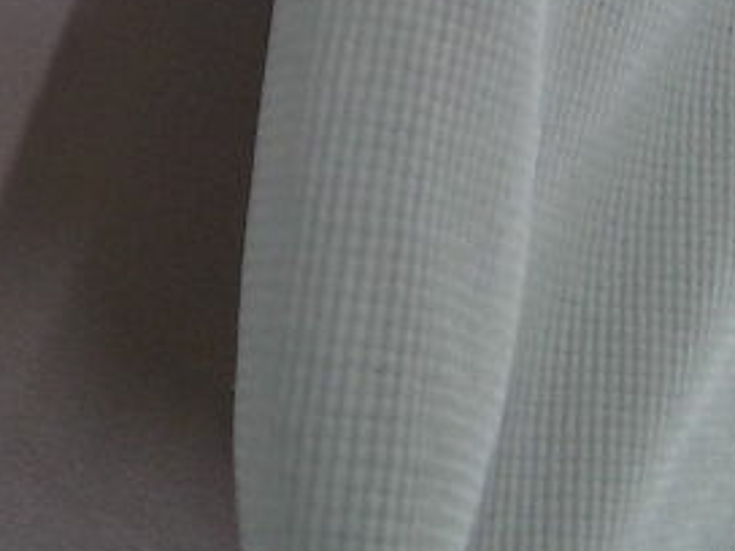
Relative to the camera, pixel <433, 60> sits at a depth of 152 mm.
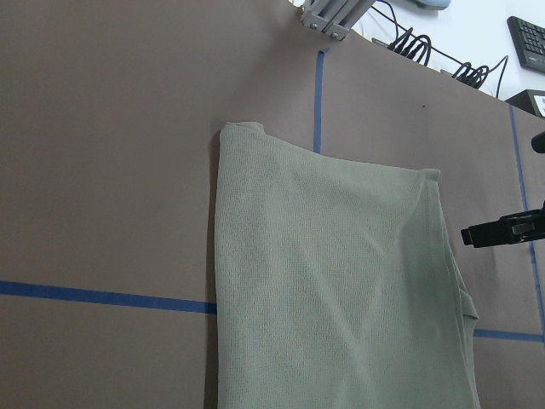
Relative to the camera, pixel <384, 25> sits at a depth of 769 mm.
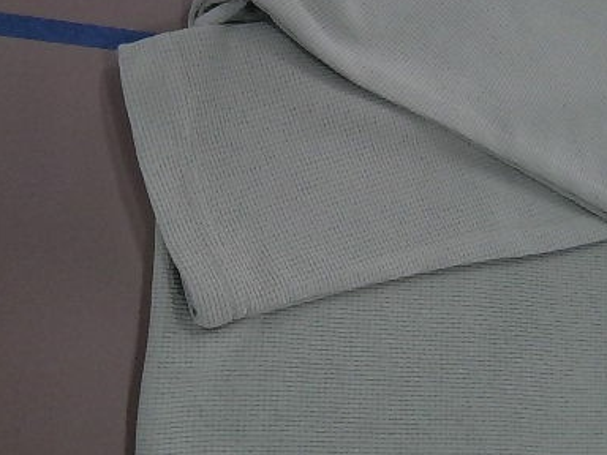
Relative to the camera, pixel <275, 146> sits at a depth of 320 mm.
